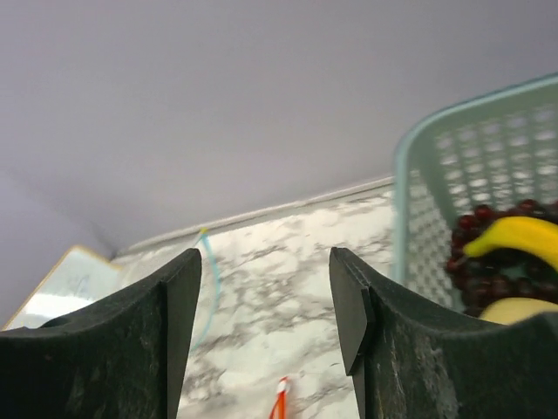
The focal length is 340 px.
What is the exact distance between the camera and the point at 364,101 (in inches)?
19.13

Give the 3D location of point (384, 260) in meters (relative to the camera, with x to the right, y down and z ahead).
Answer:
(0.147, 0.070, 0.488)

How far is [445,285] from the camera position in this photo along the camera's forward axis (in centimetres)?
36.5

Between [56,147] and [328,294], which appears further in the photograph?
[56,147]

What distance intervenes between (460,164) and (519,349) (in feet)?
1.27

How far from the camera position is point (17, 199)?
2.619 ft

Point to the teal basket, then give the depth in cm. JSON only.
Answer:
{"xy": [436, 209], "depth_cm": 39.5}

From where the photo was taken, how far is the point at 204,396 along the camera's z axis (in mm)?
503

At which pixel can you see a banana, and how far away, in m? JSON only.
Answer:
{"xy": [516, 240], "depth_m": 0.310}

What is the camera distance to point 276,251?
2.021ft

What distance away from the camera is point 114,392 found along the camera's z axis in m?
0.07

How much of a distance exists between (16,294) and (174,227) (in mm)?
371

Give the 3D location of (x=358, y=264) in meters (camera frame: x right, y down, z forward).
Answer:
(0.027, 0.018, 0.116)

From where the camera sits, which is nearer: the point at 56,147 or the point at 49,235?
the point at 56,147

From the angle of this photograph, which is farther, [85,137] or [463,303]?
[85,137]

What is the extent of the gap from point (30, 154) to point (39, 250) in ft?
0.82

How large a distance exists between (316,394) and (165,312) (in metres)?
0.38

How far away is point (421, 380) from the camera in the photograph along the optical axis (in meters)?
0.06

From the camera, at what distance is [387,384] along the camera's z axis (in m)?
0.08
